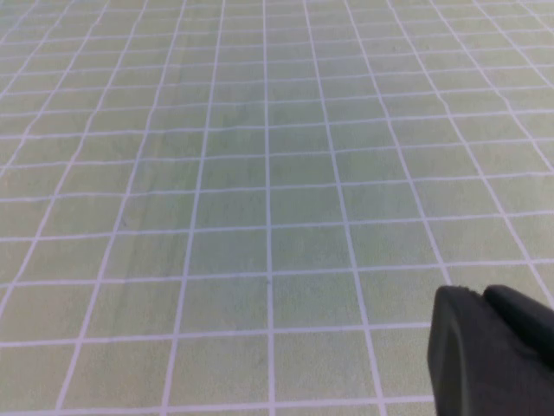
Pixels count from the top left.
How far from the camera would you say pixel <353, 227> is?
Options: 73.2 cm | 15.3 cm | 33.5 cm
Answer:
33.5 cm
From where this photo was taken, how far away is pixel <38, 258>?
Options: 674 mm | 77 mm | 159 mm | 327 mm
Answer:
327 mm
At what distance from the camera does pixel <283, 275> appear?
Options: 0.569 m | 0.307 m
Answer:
0.307 m
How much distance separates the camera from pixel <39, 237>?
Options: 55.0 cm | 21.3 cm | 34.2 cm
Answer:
34.2 cm
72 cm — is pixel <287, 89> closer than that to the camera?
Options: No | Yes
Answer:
Yes
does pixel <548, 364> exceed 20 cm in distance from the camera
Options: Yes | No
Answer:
No
